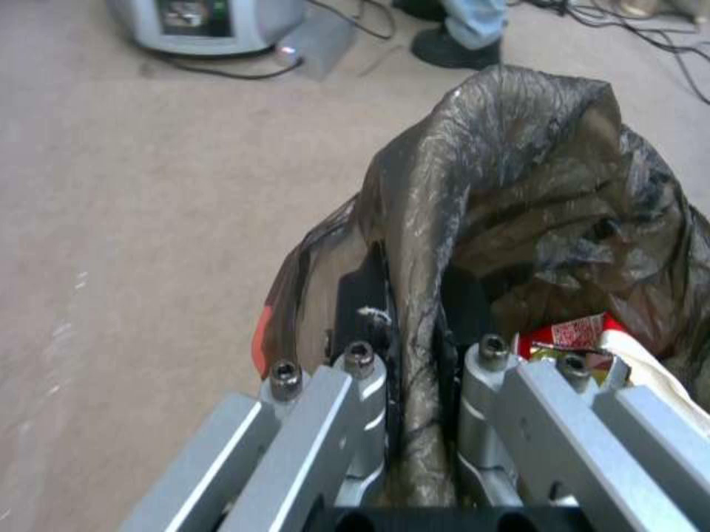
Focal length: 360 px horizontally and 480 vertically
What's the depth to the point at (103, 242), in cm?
About 61.6cm.

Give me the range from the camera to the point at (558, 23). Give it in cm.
135.4cm.

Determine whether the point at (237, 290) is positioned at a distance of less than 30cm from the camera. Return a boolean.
false

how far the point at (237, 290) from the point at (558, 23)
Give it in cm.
Straight line: 142.7cm.

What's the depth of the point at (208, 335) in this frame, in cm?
Somewhere near 54.5cm.

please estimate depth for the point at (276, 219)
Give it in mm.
The depth is 684mm.

